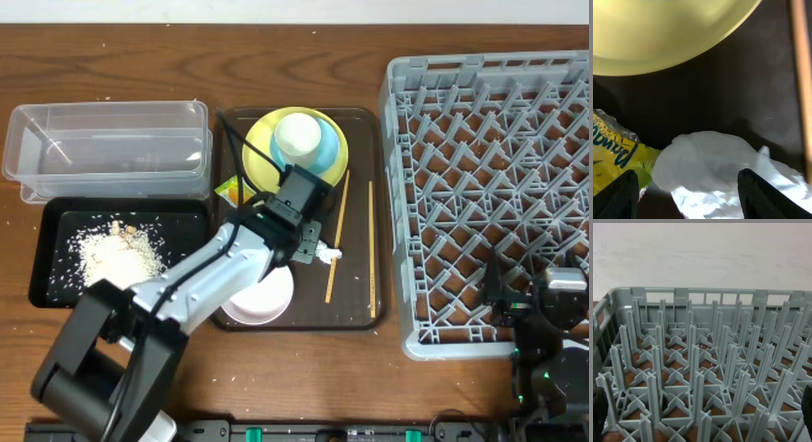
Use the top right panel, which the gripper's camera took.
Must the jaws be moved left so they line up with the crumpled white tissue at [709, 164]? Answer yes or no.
no

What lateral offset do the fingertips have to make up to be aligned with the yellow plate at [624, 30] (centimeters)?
3.7 cm left

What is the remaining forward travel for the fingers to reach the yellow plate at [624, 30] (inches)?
about 2.4 in

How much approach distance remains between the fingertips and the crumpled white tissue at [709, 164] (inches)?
about 0.3 in

